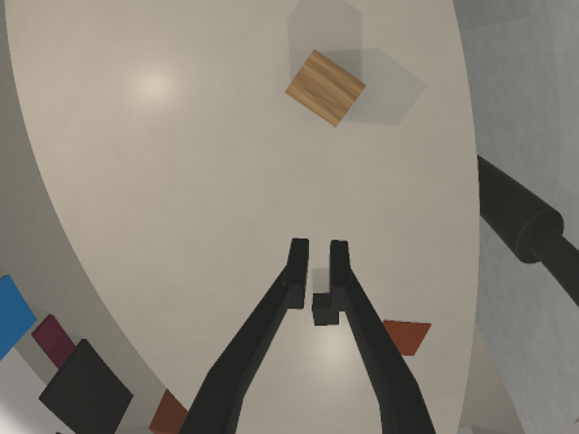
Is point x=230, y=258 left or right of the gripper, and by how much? 12.8 cm left
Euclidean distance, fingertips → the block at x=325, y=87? Around 17.9 cm
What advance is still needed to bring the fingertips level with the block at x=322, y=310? Around 18.6 cm
